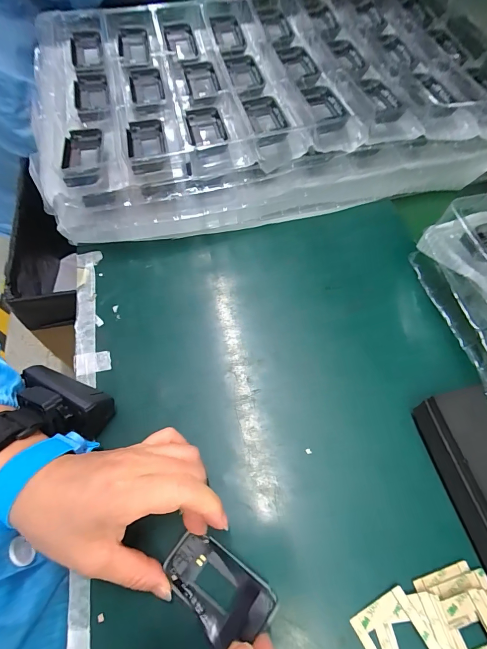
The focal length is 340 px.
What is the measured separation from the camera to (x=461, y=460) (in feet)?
0.71

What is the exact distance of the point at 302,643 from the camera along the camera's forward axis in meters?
0.19

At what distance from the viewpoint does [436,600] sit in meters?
0.19

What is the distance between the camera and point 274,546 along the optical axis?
220 mm

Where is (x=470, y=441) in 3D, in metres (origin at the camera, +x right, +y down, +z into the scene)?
(0.156, 0.081, 0.220)

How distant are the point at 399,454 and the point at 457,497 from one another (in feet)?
0.15

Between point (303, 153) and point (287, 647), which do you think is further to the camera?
point (303, 153)

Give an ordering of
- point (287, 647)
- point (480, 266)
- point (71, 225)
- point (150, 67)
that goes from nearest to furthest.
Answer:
point (287, 647), point (480, 266), point (71, 225), point (150, 67)

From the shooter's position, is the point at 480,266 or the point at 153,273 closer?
the point at 480,266

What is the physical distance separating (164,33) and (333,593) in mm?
612

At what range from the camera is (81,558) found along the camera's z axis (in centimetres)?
18.4

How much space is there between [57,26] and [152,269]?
1.096 feet

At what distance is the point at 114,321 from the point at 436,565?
1.078ft

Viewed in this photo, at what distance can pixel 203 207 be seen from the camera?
0.38m

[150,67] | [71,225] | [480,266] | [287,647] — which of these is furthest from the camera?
[150,67]

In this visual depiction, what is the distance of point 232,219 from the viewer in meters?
0.39

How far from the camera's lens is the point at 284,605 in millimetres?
200

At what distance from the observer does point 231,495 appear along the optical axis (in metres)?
0.24

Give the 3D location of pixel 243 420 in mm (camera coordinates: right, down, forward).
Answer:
(0, 81, 273)

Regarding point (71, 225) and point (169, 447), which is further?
point (71, 225)

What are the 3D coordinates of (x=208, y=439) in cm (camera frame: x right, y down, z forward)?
(-2.8, 9.3, 26.4)

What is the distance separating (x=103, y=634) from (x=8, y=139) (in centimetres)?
93.8

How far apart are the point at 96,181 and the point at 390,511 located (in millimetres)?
371
